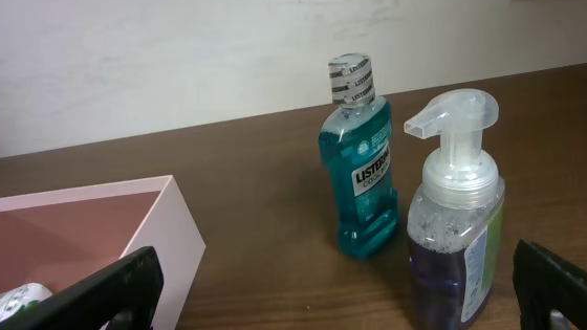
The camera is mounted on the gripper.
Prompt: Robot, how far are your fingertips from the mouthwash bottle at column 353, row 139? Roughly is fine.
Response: Distance is 6in.

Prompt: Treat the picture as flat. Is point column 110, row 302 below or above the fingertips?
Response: In the picture, point column 110, row 302 is below the fingertips.

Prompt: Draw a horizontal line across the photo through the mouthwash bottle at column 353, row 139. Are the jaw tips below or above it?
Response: The jaw tips appear below the mouthwash bottle at column 353, row 139 in the photo.

